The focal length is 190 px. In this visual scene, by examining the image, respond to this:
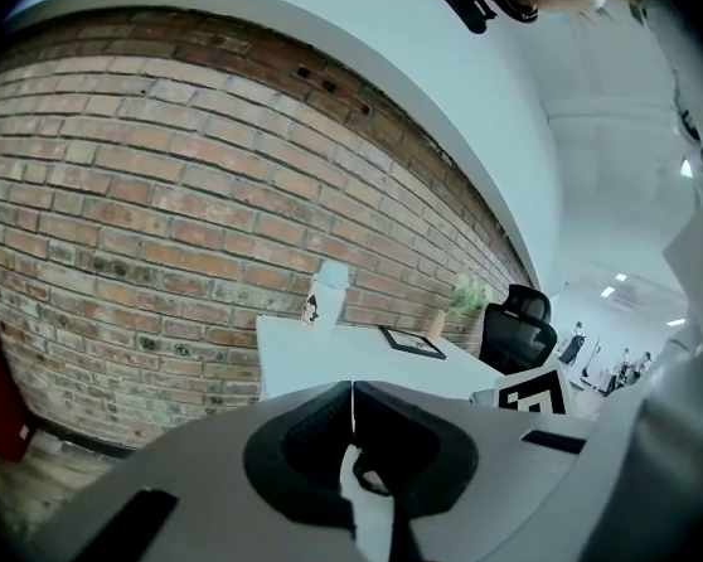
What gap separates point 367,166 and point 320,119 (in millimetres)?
174

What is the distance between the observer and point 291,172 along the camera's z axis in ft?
1.31

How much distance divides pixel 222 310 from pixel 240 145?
377 millimetres

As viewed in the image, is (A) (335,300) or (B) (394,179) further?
(B) (394,179)

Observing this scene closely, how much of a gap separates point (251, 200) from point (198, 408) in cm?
61.2

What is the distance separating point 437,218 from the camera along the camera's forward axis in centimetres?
66.9

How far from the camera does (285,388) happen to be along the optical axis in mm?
244

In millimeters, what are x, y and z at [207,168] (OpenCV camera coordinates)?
(-299, -240, 309)

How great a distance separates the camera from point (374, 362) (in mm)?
414

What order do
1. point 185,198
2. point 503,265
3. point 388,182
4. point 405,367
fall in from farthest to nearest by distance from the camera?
point 503,265, point 388,182, point 405,367, point 185,198

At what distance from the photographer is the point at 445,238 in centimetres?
71.8

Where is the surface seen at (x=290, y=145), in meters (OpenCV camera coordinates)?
(-0.139, -0.315, 0.379)

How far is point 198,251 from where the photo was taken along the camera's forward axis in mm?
343

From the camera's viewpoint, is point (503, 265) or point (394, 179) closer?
point (394, 179)

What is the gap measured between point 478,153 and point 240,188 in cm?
69.9

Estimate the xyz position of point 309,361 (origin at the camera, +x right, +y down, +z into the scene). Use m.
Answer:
(-0.079, 0.151, 0.335)

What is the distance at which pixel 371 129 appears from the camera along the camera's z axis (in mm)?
456

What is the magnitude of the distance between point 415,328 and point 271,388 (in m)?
0.66

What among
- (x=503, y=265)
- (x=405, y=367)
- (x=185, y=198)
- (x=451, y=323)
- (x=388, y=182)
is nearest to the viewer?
(x=185, y=198)

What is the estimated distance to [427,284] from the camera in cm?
73.0

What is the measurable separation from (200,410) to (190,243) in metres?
0.49

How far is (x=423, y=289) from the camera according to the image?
0.73 meters

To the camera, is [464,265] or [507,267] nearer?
[464,265]
